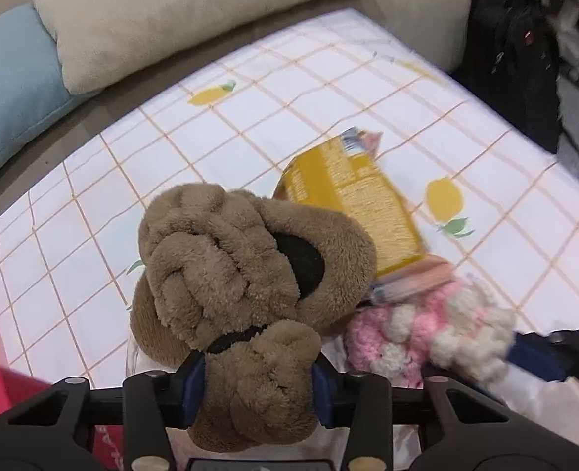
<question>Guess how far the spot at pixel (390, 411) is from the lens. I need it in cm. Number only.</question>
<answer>7.8</answer>
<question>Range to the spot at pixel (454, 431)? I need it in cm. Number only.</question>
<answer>6.2</answer>
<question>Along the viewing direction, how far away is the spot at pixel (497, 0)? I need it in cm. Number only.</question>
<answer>53.2</answer>
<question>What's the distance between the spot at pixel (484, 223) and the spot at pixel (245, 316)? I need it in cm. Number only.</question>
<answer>18.2</answer>
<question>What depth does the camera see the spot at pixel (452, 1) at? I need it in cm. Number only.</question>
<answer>55.3</answer>
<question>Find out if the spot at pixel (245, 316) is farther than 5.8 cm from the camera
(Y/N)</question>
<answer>Y.</answer>
